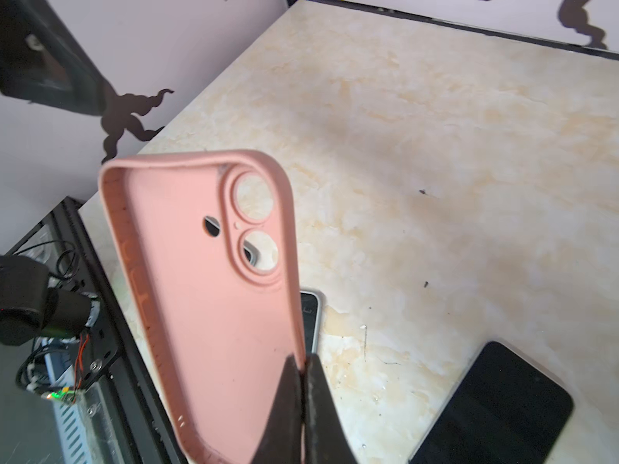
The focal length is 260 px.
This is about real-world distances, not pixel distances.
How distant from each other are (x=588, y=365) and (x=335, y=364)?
22.7 cm

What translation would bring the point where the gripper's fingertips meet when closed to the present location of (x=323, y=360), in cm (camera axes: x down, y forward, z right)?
(8.8, 20.2, 1.7)

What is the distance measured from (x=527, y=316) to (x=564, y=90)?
296 mm

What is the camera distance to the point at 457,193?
1.093 feet

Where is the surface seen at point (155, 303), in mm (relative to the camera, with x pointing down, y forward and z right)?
(32, 123, -74)

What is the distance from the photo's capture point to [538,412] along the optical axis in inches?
9.05

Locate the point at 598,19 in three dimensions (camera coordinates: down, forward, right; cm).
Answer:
(-27.6, 36.2, 40.3)

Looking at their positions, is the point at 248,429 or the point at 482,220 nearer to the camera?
the point at 248,429

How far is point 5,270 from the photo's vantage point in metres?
0.307

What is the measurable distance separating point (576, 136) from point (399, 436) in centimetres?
38.3

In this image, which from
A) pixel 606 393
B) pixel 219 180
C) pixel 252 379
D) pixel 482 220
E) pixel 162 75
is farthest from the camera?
pixel 162 75

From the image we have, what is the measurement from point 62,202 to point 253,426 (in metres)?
0.709

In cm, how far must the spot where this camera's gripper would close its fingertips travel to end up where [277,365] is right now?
1.4

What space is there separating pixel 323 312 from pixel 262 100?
40.8 centimetres

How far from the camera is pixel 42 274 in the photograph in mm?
335

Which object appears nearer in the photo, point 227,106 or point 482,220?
point 482,220

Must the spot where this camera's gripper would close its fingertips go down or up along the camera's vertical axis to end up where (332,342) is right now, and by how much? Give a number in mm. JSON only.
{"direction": "down", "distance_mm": 71}

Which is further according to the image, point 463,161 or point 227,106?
point 227,106

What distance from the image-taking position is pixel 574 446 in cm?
22.3

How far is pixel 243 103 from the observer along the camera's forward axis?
532mm

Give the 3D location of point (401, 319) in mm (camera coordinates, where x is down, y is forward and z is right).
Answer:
(91, 293, 102)

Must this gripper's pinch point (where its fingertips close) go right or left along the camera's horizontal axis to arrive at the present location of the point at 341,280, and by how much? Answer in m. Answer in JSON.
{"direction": "right", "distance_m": 0.041}

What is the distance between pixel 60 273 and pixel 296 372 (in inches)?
22.00

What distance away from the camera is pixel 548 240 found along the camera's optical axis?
0.937ft

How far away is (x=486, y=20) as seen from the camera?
44.2cm

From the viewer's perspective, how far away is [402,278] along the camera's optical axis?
0.310m

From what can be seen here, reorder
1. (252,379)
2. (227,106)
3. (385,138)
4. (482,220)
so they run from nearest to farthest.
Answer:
1. (252,379)
2. (482,220)
3. (385,138)
4. (227,106)
